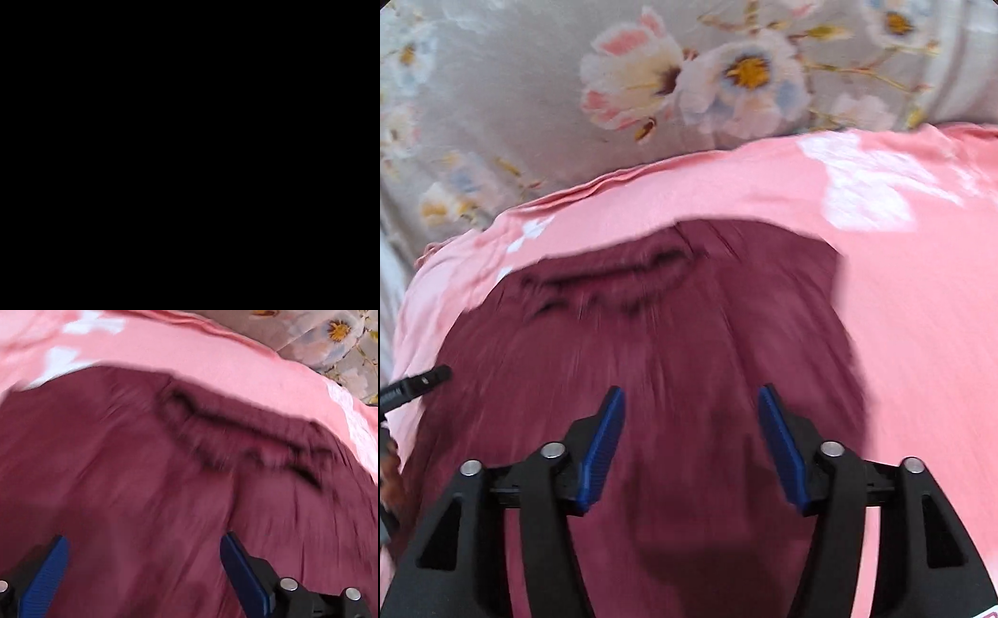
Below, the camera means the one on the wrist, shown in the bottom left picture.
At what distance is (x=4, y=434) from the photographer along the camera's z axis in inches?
6.02

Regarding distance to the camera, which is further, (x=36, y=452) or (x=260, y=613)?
(x=36, y=452)

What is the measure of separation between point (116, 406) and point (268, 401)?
0.24 m

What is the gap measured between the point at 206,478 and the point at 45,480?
0.13 meters

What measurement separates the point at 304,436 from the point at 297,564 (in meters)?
0.18

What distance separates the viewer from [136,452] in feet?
0.67

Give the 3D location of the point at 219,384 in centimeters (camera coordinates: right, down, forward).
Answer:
(4.6, -11.3, 33.8)

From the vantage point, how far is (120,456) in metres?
0.20

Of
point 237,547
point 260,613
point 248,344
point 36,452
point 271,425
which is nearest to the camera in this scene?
point 260,613

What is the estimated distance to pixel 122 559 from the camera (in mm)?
145

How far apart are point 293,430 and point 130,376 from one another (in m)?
0.22

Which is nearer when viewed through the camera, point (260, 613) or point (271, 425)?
point (260, 613)

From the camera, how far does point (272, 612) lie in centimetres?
6.9

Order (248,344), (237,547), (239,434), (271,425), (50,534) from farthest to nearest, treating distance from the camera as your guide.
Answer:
(248,344), (271,425), (239,434), (50,534), (237,547)

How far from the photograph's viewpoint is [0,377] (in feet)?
0.70

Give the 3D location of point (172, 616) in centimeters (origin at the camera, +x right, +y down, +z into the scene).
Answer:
(-0.7, 9.5, 13.3)

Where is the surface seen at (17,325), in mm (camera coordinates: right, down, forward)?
(-227, -199, 239)

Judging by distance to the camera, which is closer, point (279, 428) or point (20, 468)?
point (20, 468)

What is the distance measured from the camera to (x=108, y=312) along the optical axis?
0.36m

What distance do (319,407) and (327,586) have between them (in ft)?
1.12

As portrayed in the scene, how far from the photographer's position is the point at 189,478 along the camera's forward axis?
209 millimetres

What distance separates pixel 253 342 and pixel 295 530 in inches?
15.67

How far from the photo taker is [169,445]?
224mm
